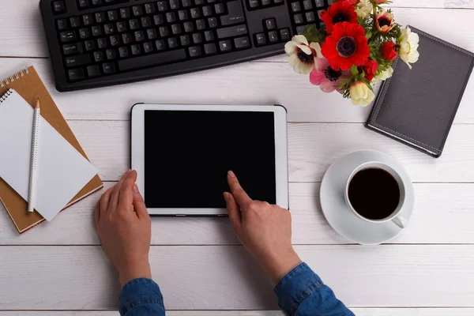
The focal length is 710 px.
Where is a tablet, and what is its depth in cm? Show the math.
Pixel: (207, 156)
Edge pixels: (131, 157), (286, 152)
Apparent size = √((286 − 131)² + (157 − 152)²) = 155 px
Real size ≈ 24.0 cm
Distance from the camera = focal length × real size / apparent size = 710 × 24.0 / 155 = 109.9 cm
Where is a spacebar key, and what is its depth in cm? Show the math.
Pixel: (152, 60)
Edge pixels: (118, 66), (185, 54)
Apparent size = √((185 − 118)² + (66 − 54)²) = 68 px
Real size ≈ 10.5 cm
Distance from the camera = focal length × real size / apparent size = 710 × 10.5 / 68 = 109.6 cm
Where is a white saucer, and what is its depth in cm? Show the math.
Pixel: (343, 210)
Edge pixels: (343, 156), (377, 243)
Apparent size = √((377 − 343)² + (243 − 156)²) = 93 px
Real size ≈ 14.4 cm
Distance from the camera = focal length × real size / apparent size = 710 × 14.4 / 93 = 109.9 cm
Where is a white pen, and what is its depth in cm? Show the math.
Pixel: (34, 158)
Edge pixels: (30, 211), (38, 99)
Apparent size = √((38 − 30)² + (211 − 99)²) = 112 px
Real size ≈ 17.1 cm
Distance from the camera = focal length × real size / apparent size = 710 × 17.1 / 112 = 108.4 cm
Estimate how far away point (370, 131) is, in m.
1.125
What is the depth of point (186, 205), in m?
1.083
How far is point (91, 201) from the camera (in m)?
1.099
